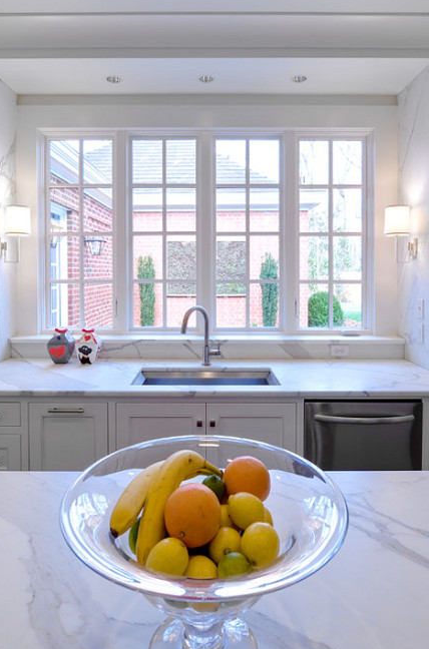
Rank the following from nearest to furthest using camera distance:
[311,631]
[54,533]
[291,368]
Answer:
[311,631] < [54,533] < [291,368]

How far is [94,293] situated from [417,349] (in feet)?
6.67

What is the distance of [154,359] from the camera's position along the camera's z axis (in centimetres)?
291

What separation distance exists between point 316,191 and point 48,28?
1838mm

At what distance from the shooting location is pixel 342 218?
3102mm

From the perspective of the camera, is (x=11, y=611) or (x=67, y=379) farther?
(x=67, y=379)

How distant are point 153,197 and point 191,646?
8.95 feet

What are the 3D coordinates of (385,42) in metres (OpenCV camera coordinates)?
(0.89, -1.48, 2.36)

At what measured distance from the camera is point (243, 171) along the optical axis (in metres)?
3.06

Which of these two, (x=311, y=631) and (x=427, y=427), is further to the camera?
(x=427, y=427)

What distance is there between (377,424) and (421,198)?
131 centimetres

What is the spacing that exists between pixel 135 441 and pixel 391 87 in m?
2.52

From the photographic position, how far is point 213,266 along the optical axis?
309 centimetres

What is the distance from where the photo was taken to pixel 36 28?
2298 mm

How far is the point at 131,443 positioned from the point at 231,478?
66.2 inches

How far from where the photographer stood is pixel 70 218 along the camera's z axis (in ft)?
10.2

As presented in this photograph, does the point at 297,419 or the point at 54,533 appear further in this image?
the point at 297,419

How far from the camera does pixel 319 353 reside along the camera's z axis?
2.93 metres

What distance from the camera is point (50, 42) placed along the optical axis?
92.2 inches

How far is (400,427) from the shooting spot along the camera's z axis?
89.7 inches

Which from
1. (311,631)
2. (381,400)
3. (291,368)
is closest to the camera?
(311,631)

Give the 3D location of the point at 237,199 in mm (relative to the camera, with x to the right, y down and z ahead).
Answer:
(148, -835, 3084)

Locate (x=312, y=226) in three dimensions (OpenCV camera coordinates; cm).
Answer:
(65, -66, 311)
